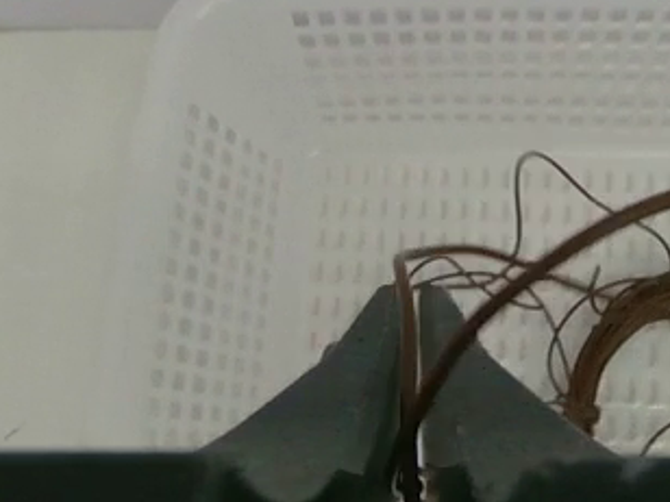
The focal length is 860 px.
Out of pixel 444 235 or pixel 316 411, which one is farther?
pixel 444 235

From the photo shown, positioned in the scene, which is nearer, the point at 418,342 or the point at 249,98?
the point at 418,342

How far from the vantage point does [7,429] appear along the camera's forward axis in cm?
42.0

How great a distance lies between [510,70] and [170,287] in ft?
0.547

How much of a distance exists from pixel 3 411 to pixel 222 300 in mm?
138

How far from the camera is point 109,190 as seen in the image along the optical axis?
438mm

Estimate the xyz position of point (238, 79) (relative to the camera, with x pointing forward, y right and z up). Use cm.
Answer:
(35.6, -3.9, 7.1)

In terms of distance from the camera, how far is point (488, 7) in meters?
0.323

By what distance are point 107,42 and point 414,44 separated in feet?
0.620

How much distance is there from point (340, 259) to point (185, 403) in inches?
4.06

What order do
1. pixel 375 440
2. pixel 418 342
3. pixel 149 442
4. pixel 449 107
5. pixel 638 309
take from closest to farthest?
pixel 375 440
pixel 418 342
pixel 149 442
pixel 638 309
pixel 449 107

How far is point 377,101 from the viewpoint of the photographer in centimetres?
38.9

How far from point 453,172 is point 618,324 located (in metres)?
0.104

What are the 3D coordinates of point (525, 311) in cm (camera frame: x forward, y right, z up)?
(37.7, 8.5, -2.7)

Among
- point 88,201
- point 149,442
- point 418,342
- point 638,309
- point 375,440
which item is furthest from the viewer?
point 88,201

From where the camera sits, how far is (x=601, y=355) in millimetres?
354

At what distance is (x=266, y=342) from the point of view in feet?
1.274

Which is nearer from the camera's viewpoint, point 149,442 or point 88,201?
point 149,442

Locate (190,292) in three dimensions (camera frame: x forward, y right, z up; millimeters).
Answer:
(340, -55, -16)

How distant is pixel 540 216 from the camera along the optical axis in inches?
15.26

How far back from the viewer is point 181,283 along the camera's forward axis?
0.335 meters

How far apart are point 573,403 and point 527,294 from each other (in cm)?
5.3

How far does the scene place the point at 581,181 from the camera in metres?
0.387
